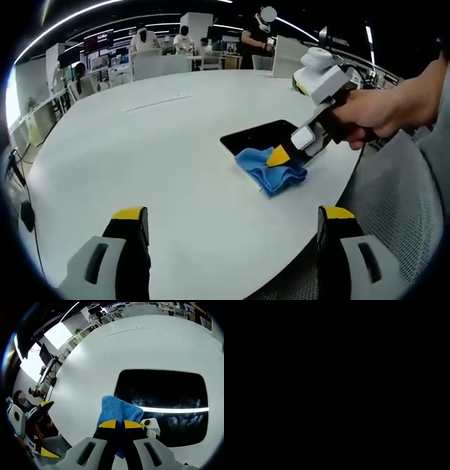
<question>How far into the scene is the white table at (104, 361), counting from the camera?</question>
<answer>Estimated at 25.3 cm.</answer>
<question>What's the 3D distance pixel (97, 335) to the white table at (104, 361)?</question>
<answer>They're about 48.0 cm apart.</answer>
<question>What's the range from the camera to the blue cleaning cloth at (117, 411)?</question>
<answer>The depth is 11.6 cm.</answer>
<question>Guess how far pixel (97, 335) is from the lens.</question>
<answer>It's about 52.6 cm away.</answer>
